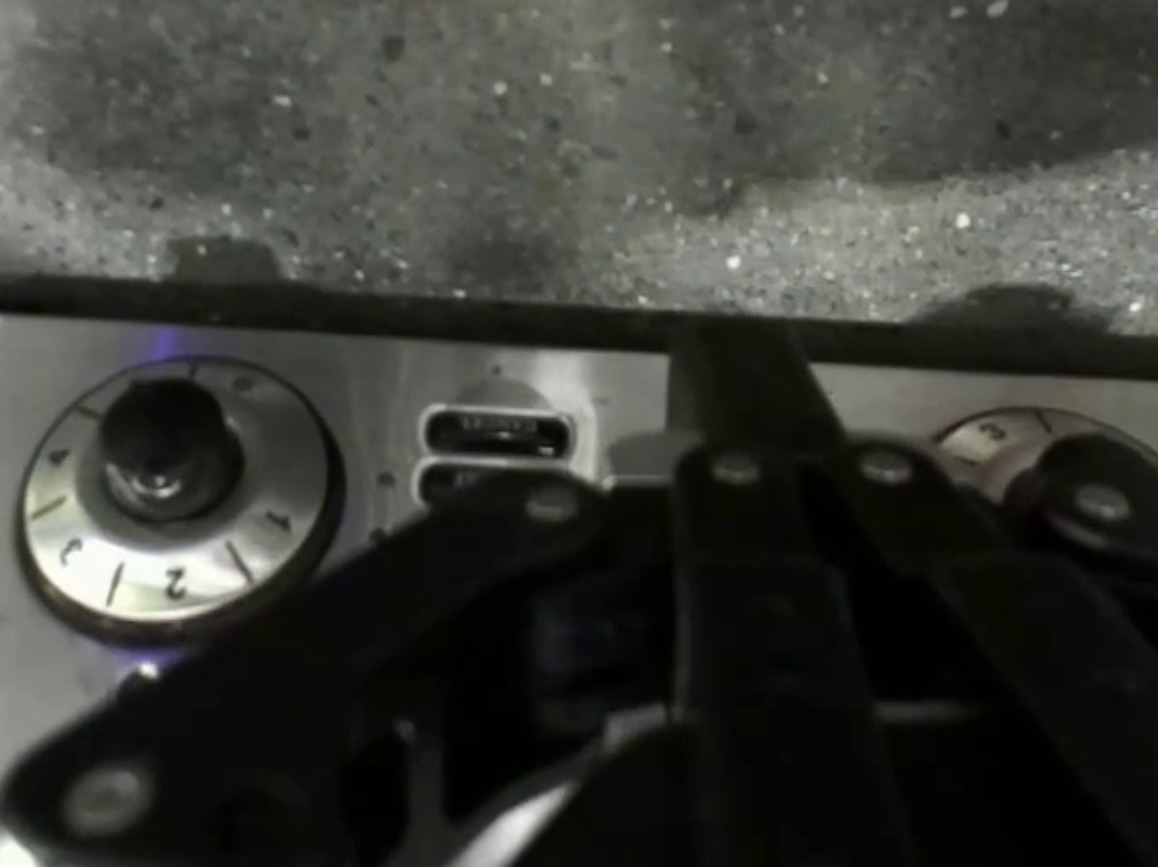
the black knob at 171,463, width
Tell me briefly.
About 2.0 centimetres, judging by the image.
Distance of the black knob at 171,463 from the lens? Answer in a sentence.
It's 19.2 centimetres away.
